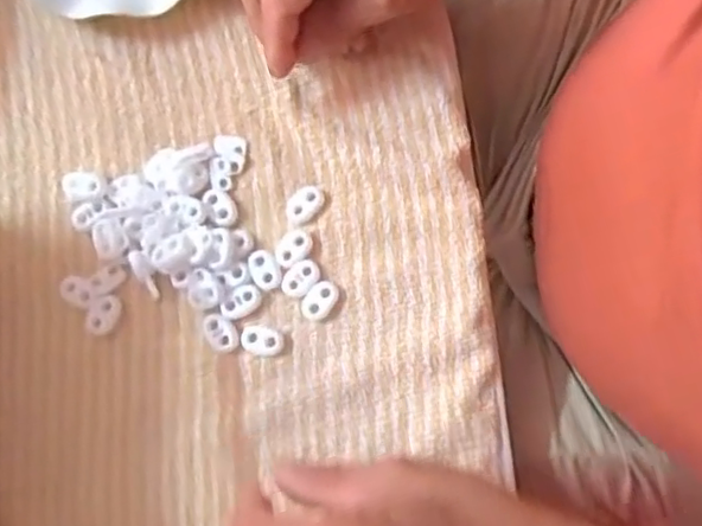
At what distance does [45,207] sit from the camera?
41.7cm

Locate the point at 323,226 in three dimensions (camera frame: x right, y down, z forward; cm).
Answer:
(-1.3, -2.0, 38.5)

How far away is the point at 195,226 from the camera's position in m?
0.382

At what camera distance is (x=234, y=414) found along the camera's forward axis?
38.2cm

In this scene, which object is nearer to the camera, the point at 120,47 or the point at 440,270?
the point at 440,270

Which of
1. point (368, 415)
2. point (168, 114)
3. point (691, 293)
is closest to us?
point (691, 293)

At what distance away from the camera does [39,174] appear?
1.364ft

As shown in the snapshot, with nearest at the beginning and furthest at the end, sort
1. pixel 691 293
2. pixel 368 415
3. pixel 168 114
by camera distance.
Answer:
pixel 691 293, pixel 368 415, pixel 168 114

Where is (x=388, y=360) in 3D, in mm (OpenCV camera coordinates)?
(22, 52, 369)

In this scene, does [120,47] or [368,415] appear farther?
[120,47]

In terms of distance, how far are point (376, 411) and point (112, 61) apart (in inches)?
9.85

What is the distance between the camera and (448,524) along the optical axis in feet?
0.820

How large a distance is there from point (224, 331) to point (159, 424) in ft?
0.209

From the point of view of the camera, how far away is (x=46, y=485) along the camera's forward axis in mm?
392

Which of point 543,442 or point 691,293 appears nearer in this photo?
point 691,293

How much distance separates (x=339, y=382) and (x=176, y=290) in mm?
103

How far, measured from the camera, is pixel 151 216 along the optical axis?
38.5 cm

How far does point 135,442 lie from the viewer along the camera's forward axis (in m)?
0.395

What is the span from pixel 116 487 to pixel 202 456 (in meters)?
0.049

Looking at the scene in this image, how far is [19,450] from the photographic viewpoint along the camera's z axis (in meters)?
0.392

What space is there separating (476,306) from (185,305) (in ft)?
0.518

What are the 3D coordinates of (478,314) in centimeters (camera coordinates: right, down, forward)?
(7.0, 2.8, 36.3)

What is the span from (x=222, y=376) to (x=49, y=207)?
140 mm
